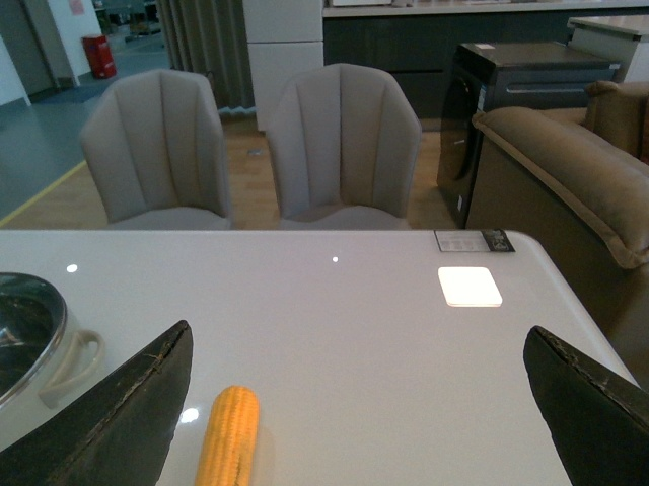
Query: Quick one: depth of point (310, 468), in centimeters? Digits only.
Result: 40.4
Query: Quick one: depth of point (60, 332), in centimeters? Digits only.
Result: 38.2
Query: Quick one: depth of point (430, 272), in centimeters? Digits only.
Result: 69.9
